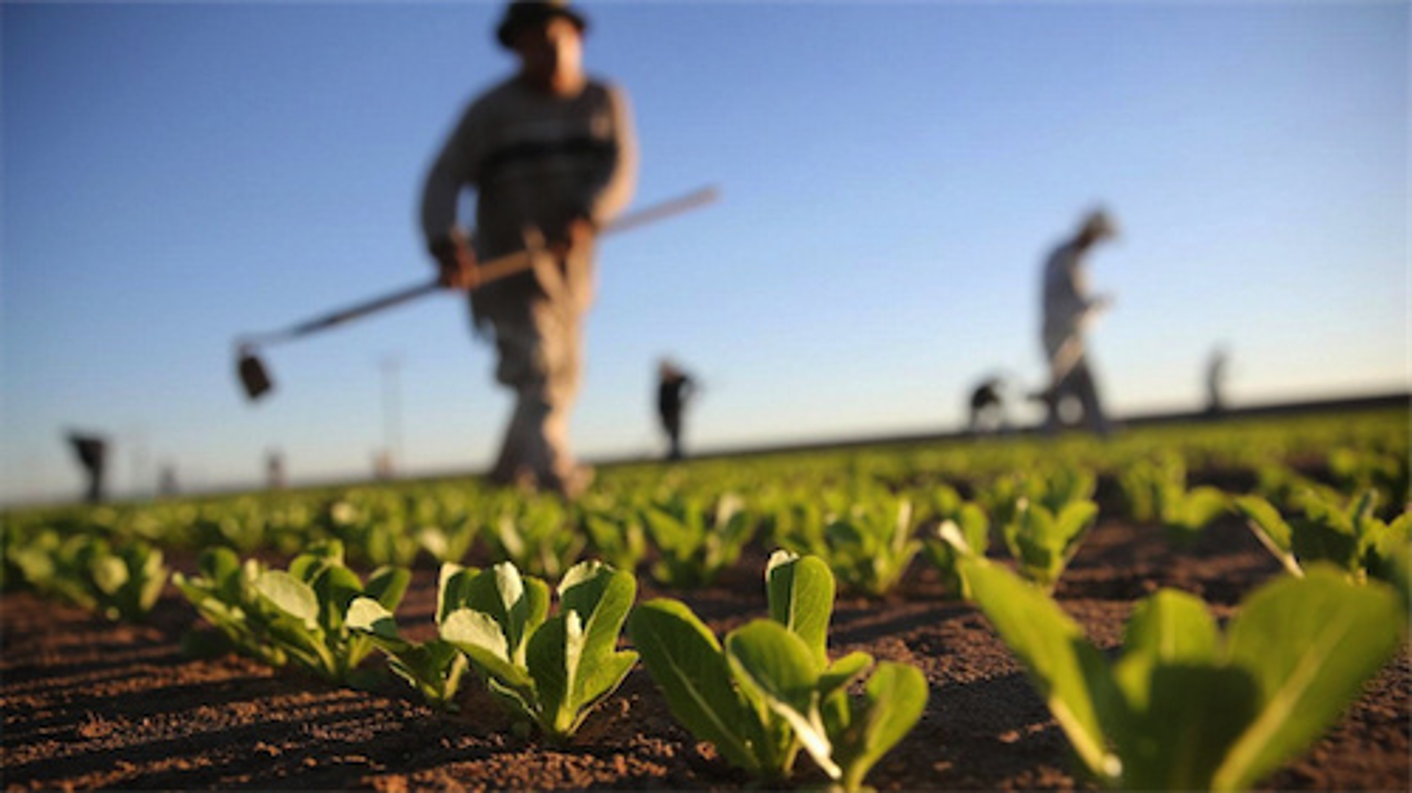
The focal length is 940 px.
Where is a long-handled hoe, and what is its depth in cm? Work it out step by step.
Position in the image: (422, 289)
Edge pixels: (235, 368), (715, 193)
Apparent span = sqrt((715 - 235)^2 + (368 - 193)^2) = 511 px
Real span: about 178.4 cm
Depth = focal length * real span / apparent span = 940 * 178.4 / 511 = 328.2 cm
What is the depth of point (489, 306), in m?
3.573
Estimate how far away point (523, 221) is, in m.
3.638
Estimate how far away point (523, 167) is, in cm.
356.1
